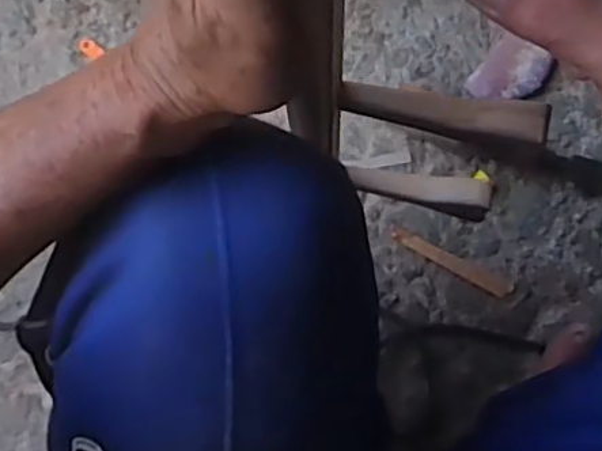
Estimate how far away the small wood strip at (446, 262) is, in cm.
68.9
